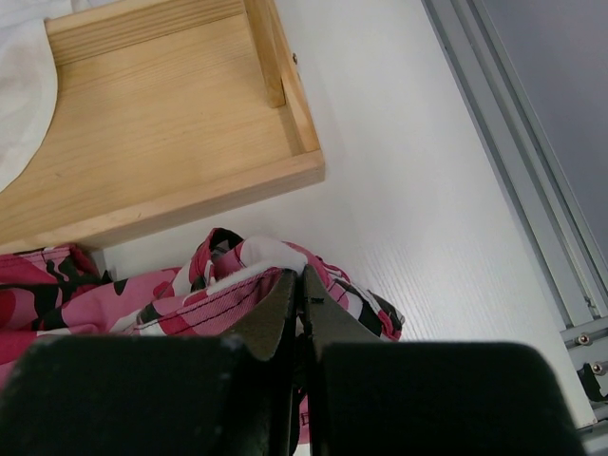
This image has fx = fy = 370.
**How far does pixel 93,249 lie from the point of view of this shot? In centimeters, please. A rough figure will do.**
38

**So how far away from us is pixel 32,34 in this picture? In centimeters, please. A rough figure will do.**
37

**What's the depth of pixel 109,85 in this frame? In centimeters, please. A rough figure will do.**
41

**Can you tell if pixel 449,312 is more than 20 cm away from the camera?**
yes

